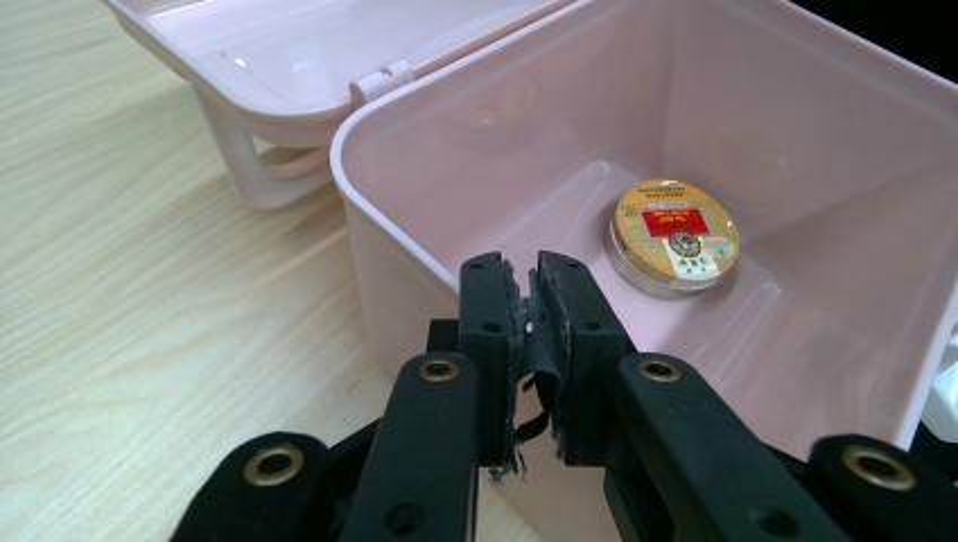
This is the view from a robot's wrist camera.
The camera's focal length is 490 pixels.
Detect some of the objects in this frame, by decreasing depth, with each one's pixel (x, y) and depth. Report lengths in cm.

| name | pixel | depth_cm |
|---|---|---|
| round gold tin | [667, 238] | 26.9 |
| pink plastic box | [514, 129] | 22.4 |

